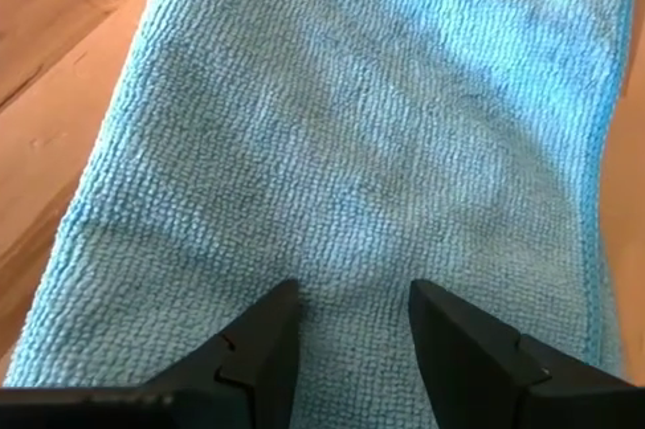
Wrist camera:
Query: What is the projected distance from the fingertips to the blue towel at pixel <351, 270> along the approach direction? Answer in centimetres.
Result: 1.0 cm
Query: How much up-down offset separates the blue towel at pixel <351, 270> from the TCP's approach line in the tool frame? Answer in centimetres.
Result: 0.4 cm up
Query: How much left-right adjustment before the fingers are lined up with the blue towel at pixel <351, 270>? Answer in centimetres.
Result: 0.2 cm left
